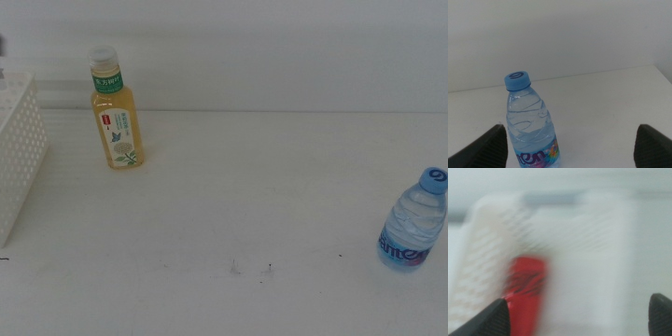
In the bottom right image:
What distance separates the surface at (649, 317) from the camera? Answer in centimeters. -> 11.7 centimetres.
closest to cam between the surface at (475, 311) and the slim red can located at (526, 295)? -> The surface at (475, 311).
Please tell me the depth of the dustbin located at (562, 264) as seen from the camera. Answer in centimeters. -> 37.0 centimetres.
